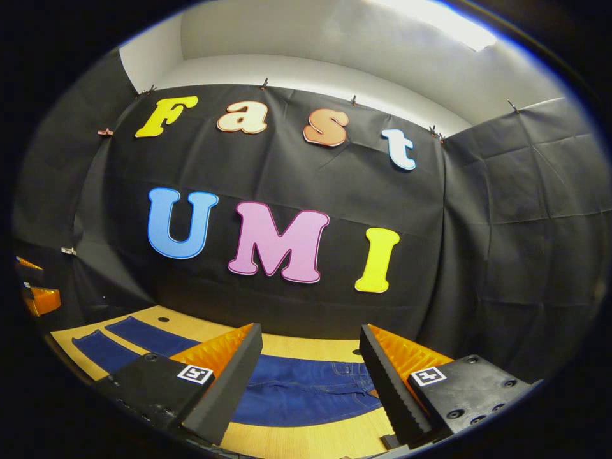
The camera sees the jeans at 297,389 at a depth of 38.7 cm.
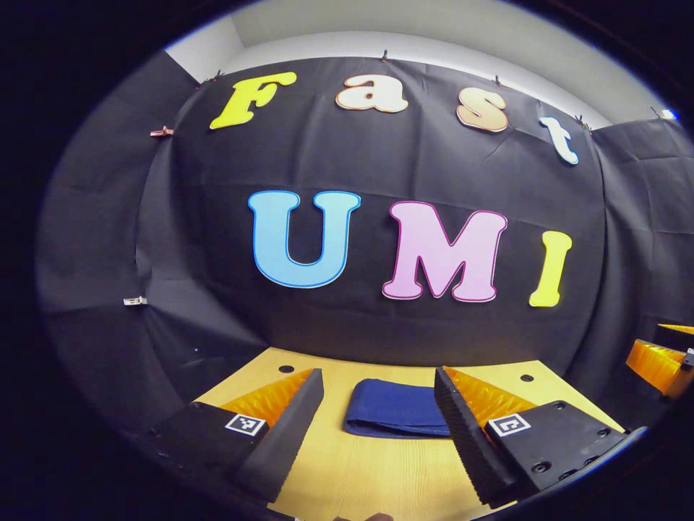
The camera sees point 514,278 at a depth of 61.5 cm.
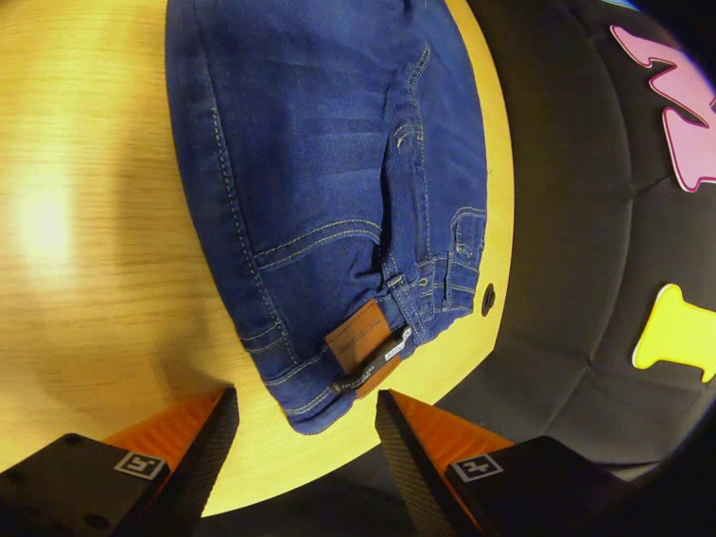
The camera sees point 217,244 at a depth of 11.4 cm.
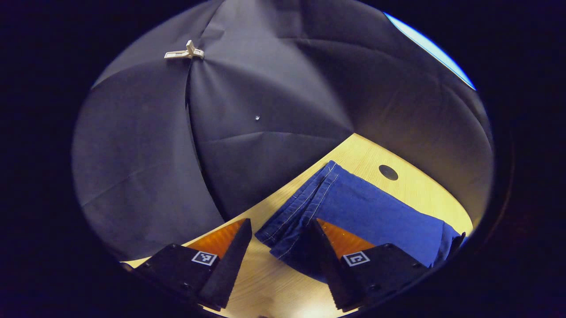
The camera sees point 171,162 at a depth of 30.1 cm.
